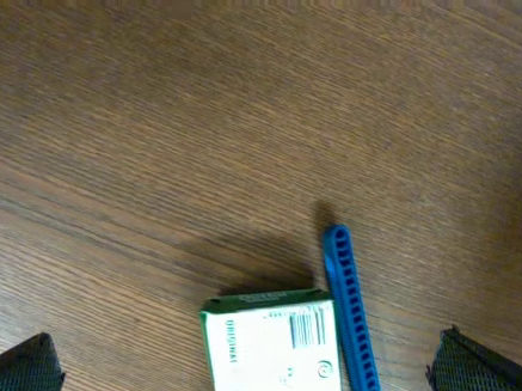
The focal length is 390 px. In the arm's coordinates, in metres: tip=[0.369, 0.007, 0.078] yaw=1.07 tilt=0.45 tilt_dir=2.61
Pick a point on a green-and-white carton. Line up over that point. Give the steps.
Green-and-white carton: pixel (268, 329)
Spot straight below the gripper: (243, 294)
Error right in the picture ≈ 0.010 m
Error up in the picture ≈ -0.012 m
Picture right, in the arm's axes = (cos(yaw), sin(yaw)) = (cos(1.07), sin(1.07)) = (0.480, 0.877)
Picture up, in the arm's axes = (-sin(yaw), cos(yaw)) = (-0.877, 0.480)
Move = error right × picture right + error up × picture up = 0.010 × (0.480, 0.877) + (-0.012) × (-0.877, 0.480) = (0.015, 0.003) m
Goal = tip + move = (0.369, 0.007) + (0.015, 0.003) = (0.384, 0.010) m
Distance to move = √(0.015² + 0.003²) = 0.015 m
Lined up to begin with (within 0.02 m)? 0.015 < 0.02, so yes
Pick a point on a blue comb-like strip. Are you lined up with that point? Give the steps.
Blue comb-like strip: pixel (337, 239)
Spot straight below the gripper: (243, 294)
Error right in the picture ≈ 0.041 m
Error up in the picture ≈ 0.023 m
Picture right, in the arm's axes = (cos(yaw), sin(yaw)) = (cos(1.07), sin(1.07)) = (0.480, 0.877)
Picture up, in the arm's axes = (-sin(yaw), cos(yaw)) = (-0.877, 0.480)
Move = error right × picture right + error up × picture up = 0.041 × (0.480, 0.877) + 0.023 × (-0.877, 0.480) = (0.000, 0.047) m
Goal = tip + move = (0.369, 0.007) + (0.000, 0.047) = (0.369, 0.054) m
Distance to move = √(0.000² + 0.047²) = 0.047 m
Lined up (within 0.02 m)? 0.047 ≥ 0.02, so no
